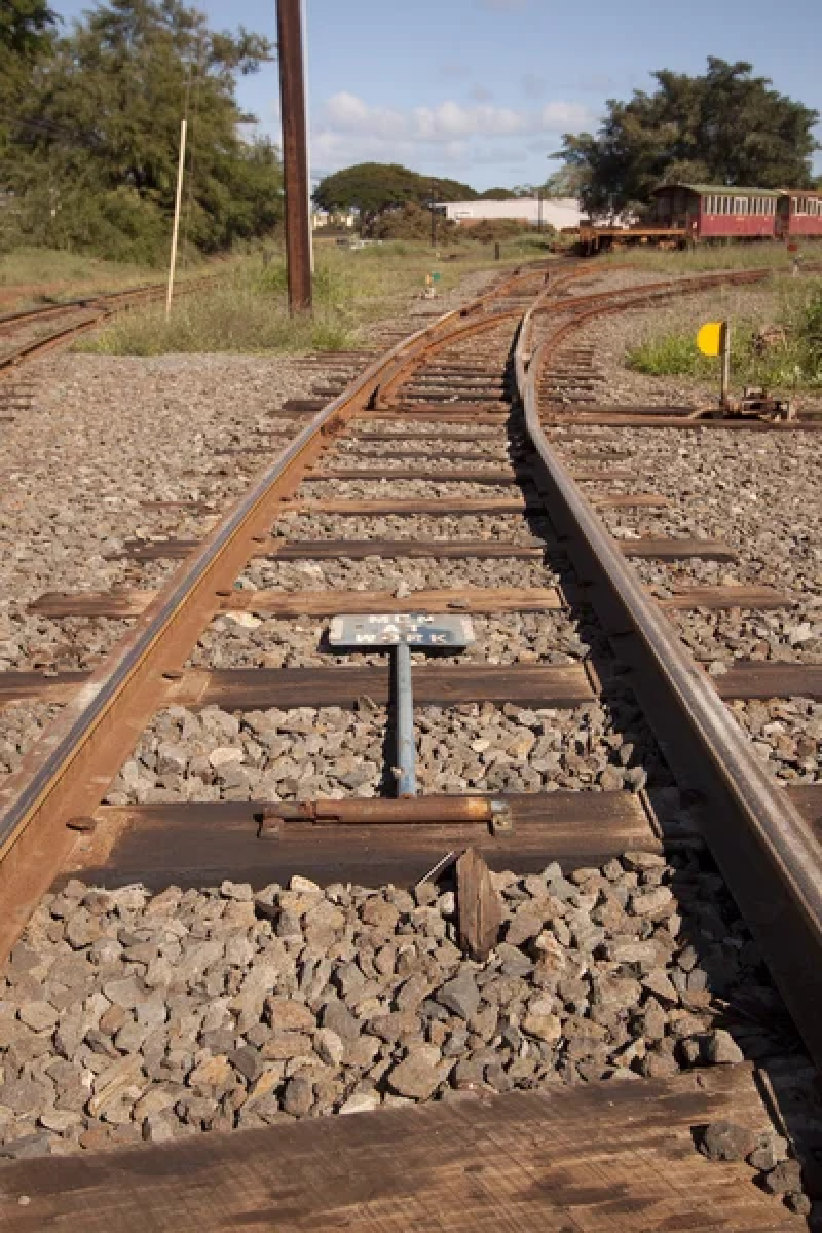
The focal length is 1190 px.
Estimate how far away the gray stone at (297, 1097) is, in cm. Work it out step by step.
Edge pixels: (297, 1075), (297, 1118)
Real size ≈ 6.0 cm
Apparent size = 1118 - 1075 = 43 px
Distance from the camera = focal length · real size / apparent size = 1190 · 6.0 / 43 = 166.0 cm
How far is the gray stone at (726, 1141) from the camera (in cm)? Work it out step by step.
Edge pixels: (697, 1142), (756, 1142)
Real size ≈ 7.6 cm
Apparent size = 756 - 697 = 59 px
Distance from the camera = focal length · real size / apparent size = 1190 · 7.6 / 59 = 153.3 cm
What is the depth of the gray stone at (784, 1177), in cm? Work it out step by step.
Edge pixels: (762, 1177), (801, 1177)
Real size ≈ 5.0 cm
Apparent size = 801 - 762 = 39 px
Distance from the camera = focal length · real size / apparent size = 1190 · 5.0 / 39 = 152.6 cm
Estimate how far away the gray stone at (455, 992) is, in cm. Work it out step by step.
Edge pixels: (471, 970), (442, 1006)
Real size ≈ 7.5 cm
Apparent size = √((471 - 442)² + (1006 - 970)²) = 46 px
Distance from the camera = focal length · real size / apparent size = 1190 · 7.5 / 46 = 194.0 cm
